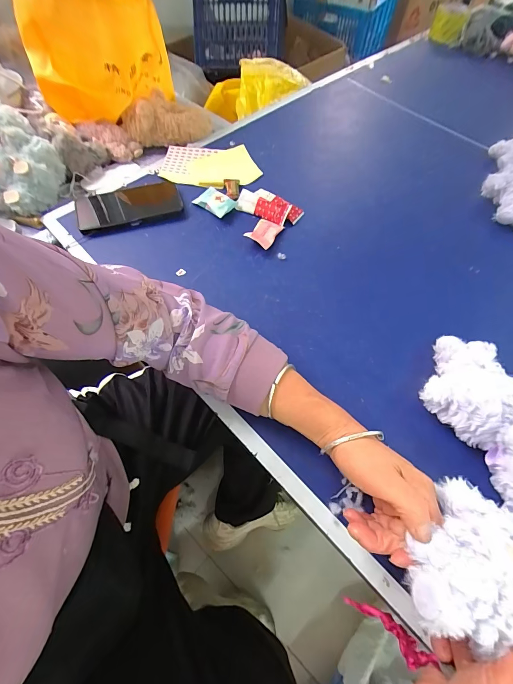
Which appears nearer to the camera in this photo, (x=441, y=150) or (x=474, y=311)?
(x=474, y=311)

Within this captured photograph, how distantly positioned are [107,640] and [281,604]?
516 millimetres

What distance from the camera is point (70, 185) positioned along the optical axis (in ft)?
1.889

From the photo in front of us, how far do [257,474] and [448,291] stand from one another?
48.3cm

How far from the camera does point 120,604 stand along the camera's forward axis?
34.3 centimetres

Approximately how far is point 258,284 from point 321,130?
1.395 feet

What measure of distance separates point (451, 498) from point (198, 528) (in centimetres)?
68.0

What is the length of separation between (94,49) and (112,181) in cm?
18.8

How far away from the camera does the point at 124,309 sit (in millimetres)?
287

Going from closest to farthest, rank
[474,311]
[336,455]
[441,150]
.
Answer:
[336,455] → [474,311] → [441,150]

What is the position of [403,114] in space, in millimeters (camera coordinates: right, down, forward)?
(316, -491, 678)

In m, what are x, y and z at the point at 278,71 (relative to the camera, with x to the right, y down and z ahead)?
(0.059, -0.722, 0.838)

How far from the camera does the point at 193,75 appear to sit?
3.657 ft

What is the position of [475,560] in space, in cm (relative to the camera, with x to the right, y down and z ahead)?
(16.2, 16.2, 23.3)

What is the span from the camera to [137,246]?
50.3 cm

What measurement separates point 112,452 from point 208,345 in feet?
0.714

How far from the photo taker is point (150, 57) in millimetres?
565

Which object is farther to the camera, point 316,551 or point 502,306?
point 316,551

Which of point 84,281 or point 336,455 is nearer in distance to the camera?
point 84,281

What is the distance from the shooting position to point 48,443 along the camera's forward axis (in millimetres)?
245

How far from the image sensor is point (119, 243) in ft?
1.638

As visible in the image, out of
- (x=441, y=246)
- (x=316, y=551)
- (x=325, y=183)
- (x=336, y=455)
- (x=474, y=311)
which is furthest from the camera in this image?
(x=316, y=551)

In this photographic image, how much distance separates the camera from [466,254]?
0.503 metres
